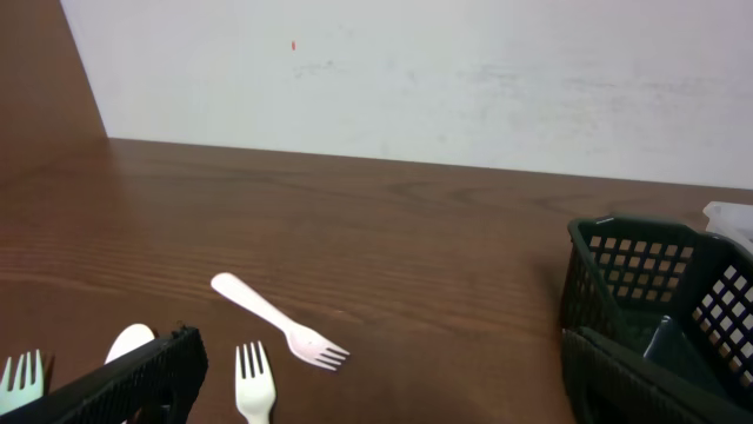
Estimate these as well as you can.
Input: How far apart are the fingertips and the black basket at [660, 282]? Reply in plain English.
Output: Measured from the fingertips, the black basket at [660, 282] is 339 millimeters away.
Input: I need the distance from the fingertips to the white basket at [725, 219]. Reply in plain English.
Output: Distance from the claw tips to the white basket at [725, 219] is estimated at 370 millimeters.
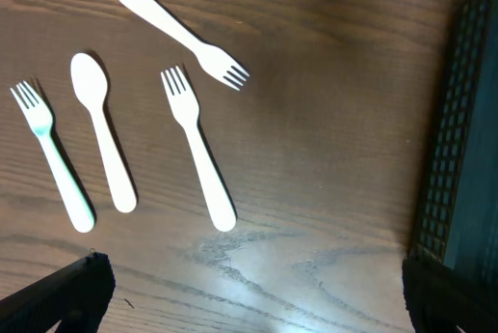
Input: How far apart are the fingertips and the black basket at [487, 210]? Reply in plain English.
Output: Measured from the fingertips, the black basket is 278 millimeters away.
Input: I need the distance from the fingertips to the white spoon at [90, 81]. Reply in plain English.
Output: Distance from the claw tips to the white spoon is estimated at 292 millimeters.
